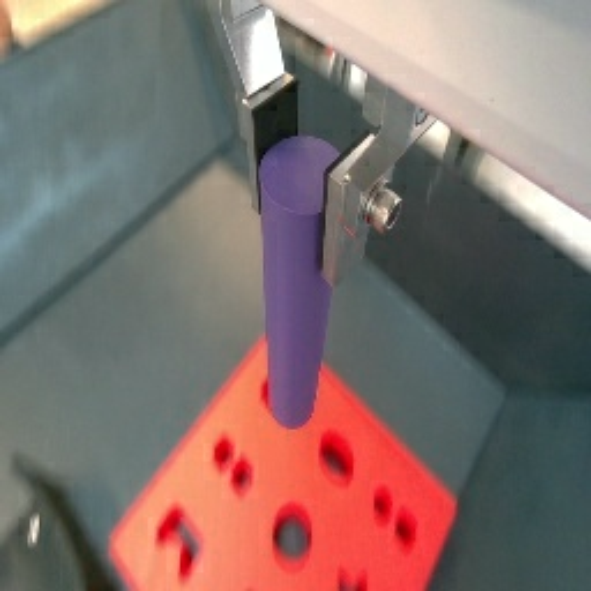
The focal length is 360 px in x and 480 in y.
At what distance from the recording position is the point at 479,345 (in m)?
0.44

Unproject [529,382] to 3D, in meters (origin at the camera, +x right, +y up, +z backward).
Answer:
(0.278, -0.075, -0.412)

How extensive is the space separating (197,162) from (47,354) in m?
0.30

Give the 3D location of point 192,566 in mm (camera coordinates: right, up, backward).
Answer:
(-90, -191, -335)

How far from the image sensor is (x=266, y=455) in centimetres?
35.4

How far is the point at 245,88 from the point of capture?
13.2 centimetres

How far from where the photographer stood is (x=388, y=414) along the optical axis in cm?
42.6

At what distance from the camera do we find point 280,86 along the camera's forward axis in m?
0.14

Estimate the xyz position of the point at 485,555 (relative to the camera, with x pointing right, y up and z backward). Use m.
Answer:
(0.184, -0.182, -0.333)

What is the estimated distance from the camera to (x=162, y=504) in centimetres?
33.4

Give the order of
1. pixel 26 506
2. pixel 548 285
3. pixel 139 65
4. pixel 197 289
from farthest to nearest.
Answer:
pixel 139 65 → pixel 197 289 → pixel 26 506 → pixel 548 285

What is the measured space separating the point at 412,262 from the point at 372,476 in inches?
8.19

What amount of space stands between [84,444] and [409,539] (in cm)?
35.4

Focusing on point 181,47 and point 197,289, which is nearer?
point 197,289

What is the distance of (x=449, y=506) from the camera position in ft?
1.11

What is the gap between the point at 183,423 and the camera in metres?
0.42

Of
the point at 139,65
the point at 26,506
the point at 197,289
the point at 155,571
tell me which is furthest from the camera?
the point at 139,65

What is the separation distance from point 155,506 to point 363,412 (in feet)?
0.70

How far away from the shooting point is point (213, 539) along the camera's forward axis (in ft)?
1.06

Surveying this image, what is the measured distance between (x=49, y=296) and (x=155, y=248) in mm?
144

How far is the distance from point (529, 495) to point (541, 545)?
0.04 metres

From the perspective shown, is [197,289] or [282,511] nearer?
[282,511]

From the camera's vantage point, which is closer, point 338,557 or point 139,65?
point 338,557
